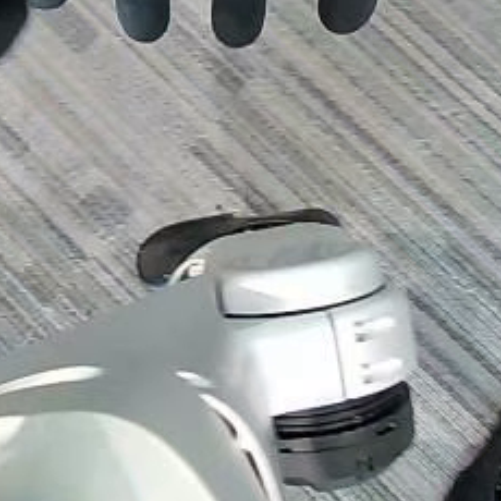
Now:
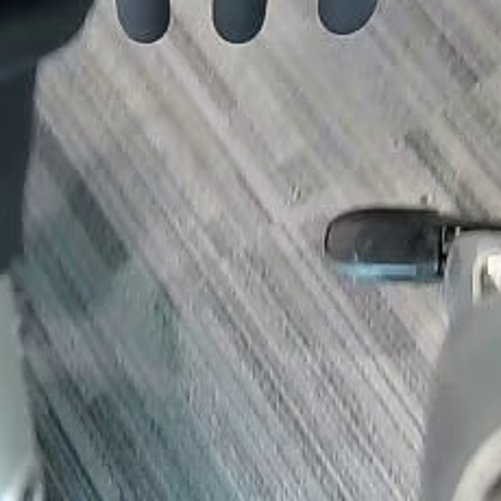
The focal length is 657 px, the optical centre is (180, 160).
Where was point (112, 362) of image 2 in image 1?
out of view
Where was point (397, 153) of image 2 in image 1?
[187, 167]
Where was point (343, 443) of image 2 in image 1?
hidden
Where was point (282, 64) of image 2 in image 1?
[63, 102]
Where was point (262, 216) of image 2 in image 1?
[74, 254]
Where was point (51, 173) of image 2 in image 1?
out of view
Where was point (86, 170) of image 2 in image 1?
out of view
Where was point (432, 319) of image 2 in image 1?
hidden
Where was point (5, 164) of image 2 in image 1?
on the gripper
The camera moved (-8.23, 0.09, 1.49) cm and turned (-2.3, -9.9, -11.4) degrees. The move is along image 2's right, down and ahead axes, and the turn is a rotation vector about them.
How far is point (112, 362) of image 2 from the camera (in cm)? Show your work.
In image 1: out of view, so can't triangulate
Estimated depth ~ 64.9 cm
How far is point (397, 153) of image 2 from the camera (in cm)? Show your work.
In image 1: (187, 167)
Lens distortion: small
Without the rotation = (187, 167) rotated by (2.3, 9.9, 11.4) degrees = (302, 153)
Parallax in x = 302 - 397 = -95 px
Pixels from centre = 302 - 180 = 122 px
Depth = (focal length * move right - pixels from centre * move ahead) / parallax = (657 * (-8.23) - 122 * 1.49) / (-95) = (-5407.11 - 181.78) / (-95) = -5588.89 / (-95) = 58.8 cm
